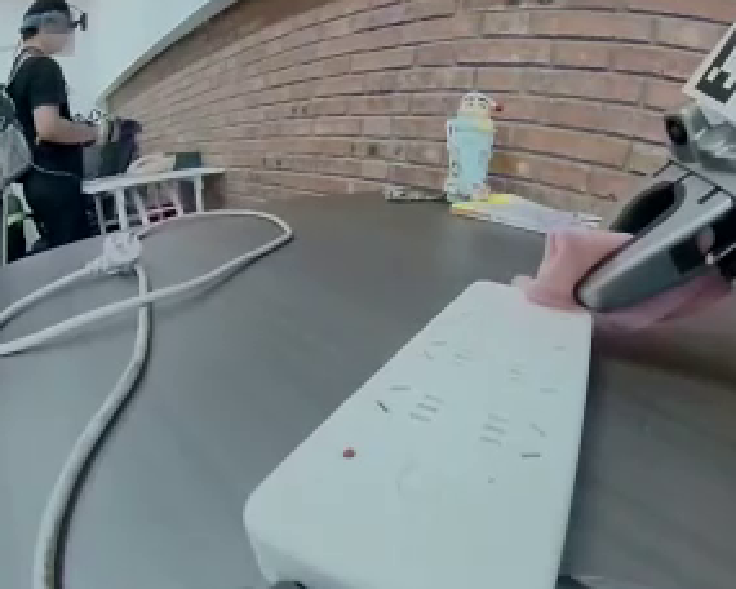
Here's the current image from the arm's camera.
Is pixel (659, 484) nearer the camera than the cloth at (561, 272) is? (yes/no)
yes

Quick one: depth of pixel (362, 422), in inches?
approx. 3.7 inches

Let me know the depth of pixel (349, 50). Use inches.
approx. 44.6 inches

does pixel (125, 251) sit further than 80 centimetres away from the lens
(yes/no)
no

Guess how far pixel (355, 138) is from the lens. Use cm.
approx. 119.8 centimetres

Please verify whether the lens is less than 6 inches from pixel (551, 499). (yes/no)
yes

